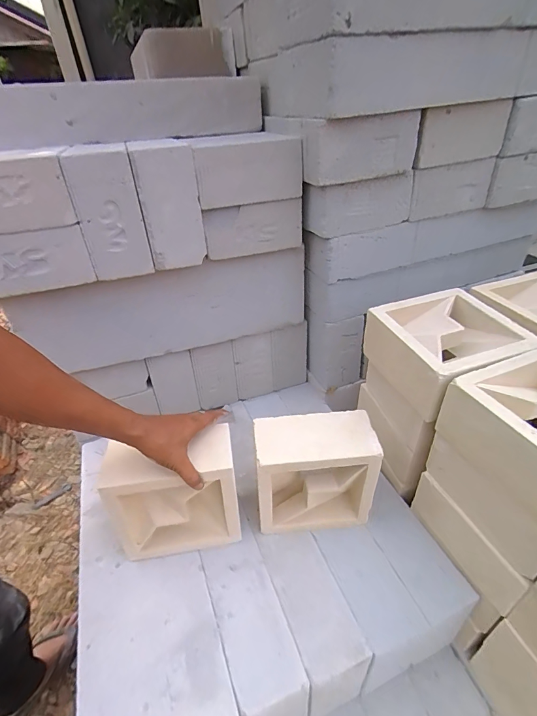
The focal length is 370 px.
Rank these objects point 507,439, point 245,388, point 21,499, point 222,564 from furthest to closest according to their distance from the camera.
1. point 21,499
2. point 245,388
3. point 222,564
4. point 507,439

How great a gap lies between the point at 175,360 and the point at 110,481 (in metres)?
0.346

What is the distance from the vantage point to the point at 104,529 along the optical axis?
0.669 meters

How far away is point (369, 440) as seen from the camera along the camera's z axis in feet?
1.897

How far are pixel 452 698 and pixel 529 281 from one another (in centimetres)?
74.8

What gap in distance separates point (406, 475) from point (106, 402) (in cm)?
54.1

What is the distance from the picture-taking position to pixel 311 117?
1.984 feet

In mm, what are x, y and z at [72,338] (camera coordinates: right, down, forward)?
(-356, -36, 670)

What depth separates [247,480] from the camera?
2.506 feet

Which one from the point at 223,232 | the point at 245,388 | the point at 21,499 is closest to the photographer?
the point at 223,232

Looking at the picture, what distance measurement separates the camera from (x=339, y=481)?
607 mm

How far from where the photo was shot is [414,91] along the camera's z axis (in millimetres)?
763

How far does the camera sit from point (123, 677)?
0.502 metres

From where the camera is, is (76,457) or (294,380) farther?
(76,457)

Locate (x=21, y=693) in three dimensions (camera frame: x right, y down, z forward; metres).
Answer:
(-0.573, 0.777, 0.852)

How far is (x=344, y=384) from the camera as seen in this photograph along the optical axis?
92.8cm

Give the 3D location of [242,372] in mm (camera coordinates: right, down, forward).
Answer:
(-65, 35, 908)

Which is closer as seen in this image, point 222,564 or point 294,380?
point 222,564

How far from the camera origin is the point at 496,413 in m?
0.451

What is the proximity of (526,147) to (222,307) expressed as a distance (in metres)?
0.676

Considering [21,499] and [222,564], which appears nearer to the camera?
[222,564]

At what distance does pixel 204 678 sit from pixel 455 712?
16.86 inches

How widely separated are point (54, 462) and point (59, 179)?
1330 millimetres
